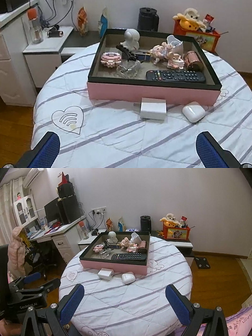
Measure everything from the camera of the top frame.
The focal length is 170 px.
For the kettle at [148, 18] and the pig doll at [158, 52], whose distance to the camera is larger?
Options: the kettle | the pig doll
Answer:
the kettle
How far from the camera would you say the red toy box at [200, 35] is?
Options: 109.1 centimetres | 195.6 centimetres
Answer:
109.1 centimetres
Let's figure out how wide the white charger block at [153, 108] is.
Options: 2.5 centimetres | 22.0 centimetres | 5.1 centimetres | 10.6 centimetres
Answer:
5.1 centimetres
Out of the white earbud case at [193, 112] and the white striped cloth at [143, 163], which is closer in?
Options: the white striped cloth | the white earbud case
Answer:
the white striped cloth
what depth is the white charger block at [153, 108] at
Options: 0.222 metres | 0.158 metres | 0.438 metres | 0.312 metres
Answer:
0.312 metres
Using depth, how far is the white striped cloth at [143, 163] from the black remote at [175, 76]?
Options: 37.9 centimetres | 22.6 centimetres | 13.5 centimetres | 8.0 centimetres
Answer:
22.6 centimetres
